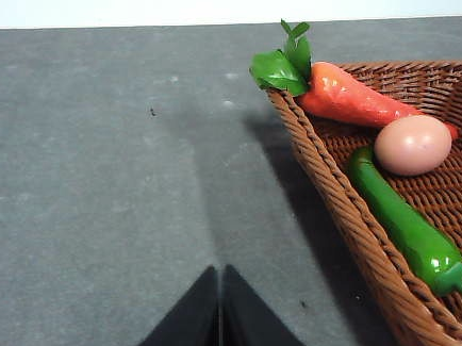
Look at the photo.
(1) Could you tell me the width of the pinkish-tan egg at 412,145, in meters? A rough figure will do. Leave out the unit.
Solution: 0.05
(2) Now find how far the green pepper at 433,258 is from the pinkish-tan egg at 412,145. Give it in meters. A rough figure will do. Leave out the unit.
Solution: 0.11
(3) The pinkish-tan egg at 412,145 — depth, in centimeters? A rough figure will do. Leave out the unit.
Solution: 35
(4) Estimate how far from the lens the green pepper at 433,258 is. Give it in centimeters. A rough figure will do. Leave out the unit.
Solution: 25
